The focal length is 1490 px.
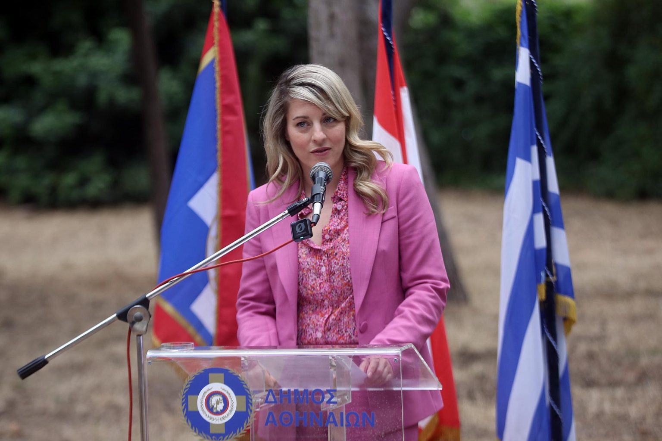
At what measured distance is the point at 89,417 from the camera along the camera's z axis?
9523 millimetres

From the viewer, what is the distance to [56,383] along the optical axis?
11.0 metres

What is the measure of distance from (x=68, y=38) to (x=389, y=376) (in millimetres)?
31277

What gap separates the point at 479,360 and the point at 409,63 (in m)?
22.9

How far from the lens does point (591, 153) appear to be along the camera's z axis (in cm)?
2841

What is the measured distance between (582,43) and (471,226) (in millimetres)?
5600

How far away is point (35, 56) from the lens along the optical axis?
34281mm

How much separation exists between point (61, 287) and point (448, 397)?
12545mm

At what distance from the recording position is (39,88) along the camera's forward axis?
111 feet

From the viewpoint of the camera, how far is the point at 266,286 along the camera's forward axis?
15.2 ft

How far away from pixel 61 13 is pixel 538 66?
28814mm

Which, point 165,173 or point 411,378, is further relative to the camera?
point 165,173

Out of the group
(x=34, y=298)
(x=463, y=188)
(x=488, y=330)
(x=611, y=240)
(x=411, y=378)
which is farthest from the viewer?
(x=463, y=188)

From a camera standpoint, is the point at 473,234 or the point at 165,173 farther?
the point at 473,234

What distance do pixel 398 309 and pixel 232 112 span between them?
97.7 inches

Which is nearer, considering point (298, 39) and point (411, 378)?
point (411, 378)

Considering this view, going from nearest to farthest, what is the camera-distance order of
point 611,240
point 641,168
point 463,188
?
point 611,240 < point 641,168 < point 463,188

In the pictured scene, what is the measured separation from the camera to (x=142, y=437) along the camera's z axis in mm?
3721

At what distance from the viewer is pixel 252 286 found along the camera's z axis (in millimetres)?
4641

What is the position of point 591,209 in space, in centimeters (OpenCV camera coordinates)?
(433, -18, 2472)

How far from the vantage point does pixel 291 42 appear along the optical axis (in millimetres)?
33719

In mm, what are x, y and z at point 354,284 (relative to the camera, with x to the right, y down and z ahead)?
(67, 186, 4352)

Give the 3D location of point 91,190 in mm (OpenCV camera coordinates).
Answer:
(-5214, -651, 32406)
